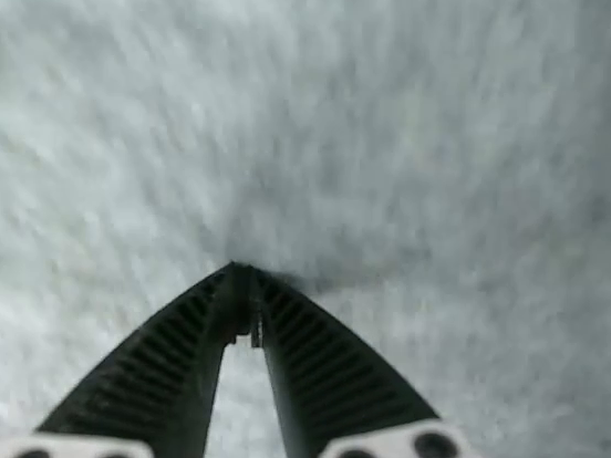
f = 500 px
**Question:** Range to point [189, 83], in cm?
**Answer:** 8.7 centimetres

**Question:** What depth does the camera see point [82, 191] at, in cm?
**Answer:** 10.6 centimetres

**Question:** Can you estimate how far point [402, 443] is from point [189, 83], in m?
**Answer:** 0.068 metres

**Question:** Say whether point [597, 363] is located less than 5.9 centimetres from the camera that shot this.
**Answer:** no

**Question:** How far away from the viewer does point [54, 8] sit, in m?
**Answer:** 0.080 metres

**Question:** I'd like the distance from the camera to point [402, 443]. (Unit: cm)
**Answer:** 7.8 centimetres

